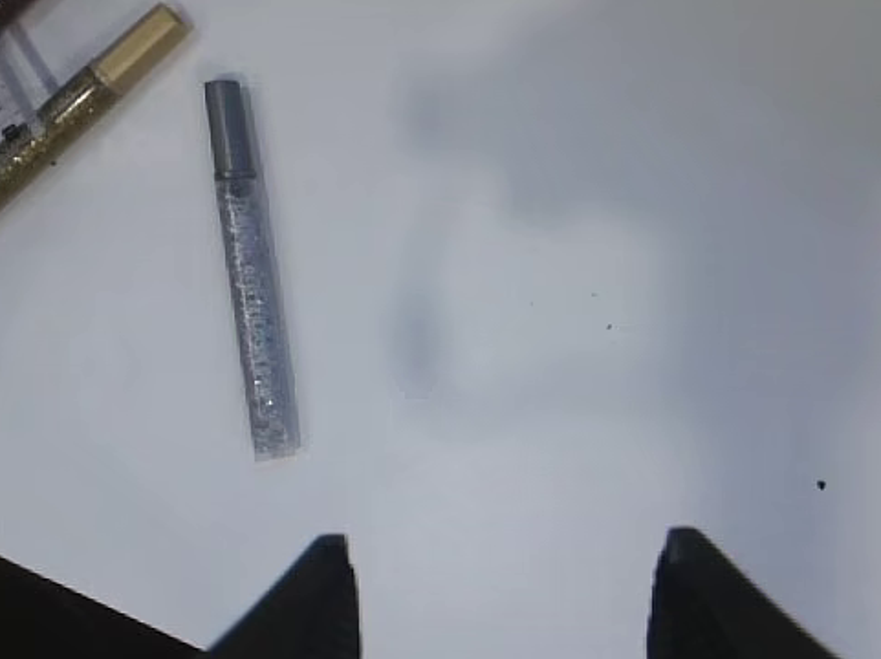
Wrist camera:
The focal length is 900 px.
Q1. So how long's the silver glue pen seen at (250,268)? I need it in mm.
A1. 130 millimetres

Q2. Find the true width of the silver glue pen seen at (250,268). I need it in mm.
A2. 16 millimetres

Q3. How far is the silver glue pen seen at (250,268) from where the picture was taken? I need it in mm.
A3. 308 millimetres

